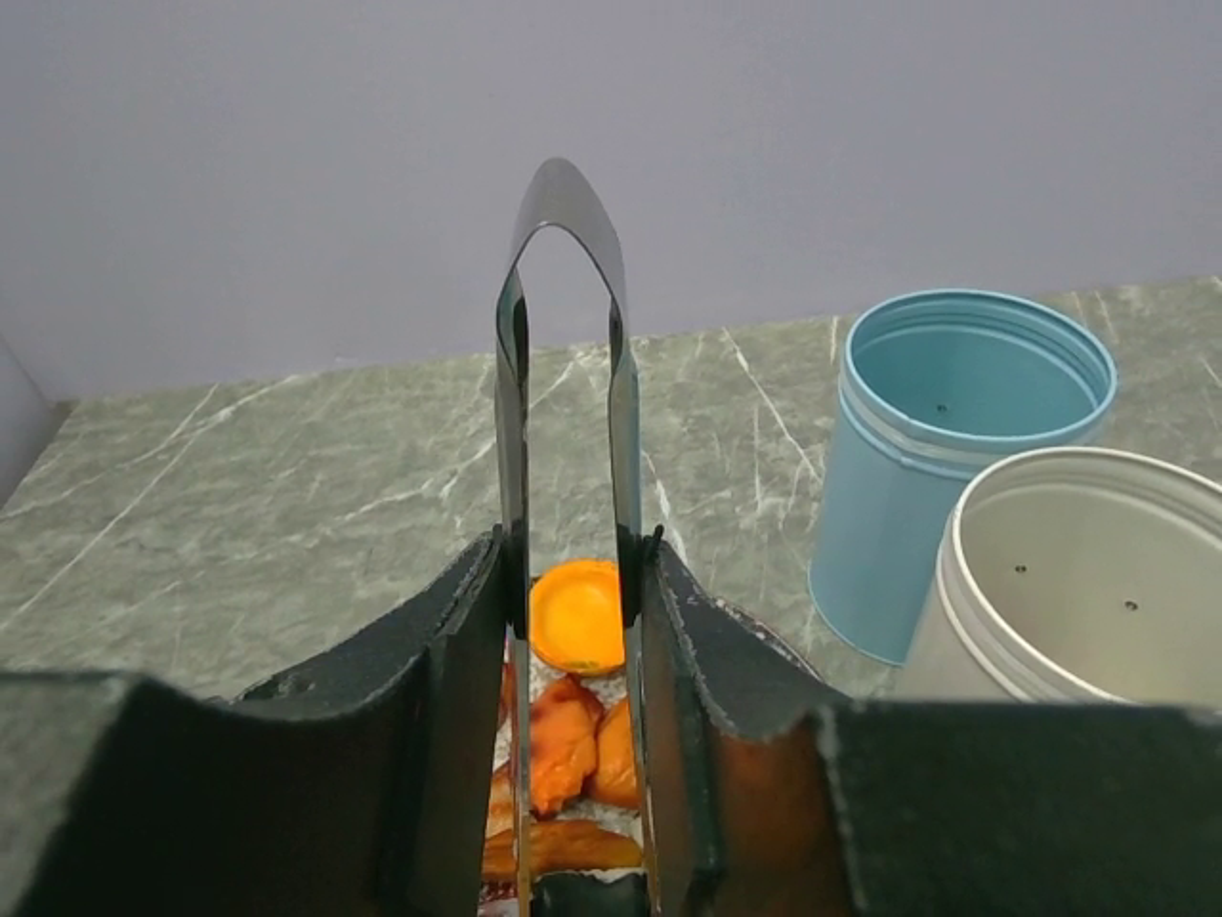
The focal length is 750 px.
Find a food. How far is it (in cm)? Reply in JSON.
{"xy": [613, 782], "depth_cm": 31.4}
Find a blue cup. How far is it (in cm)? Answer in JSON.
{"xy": [961, 381], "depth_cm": 37.1}
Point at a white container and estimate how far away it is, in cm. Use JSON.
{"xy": [1075, 591], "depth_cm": 29.8}
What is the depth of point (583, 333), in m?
0.606
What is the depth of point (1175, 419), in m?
0.489
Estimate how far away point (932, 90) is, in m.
0.499
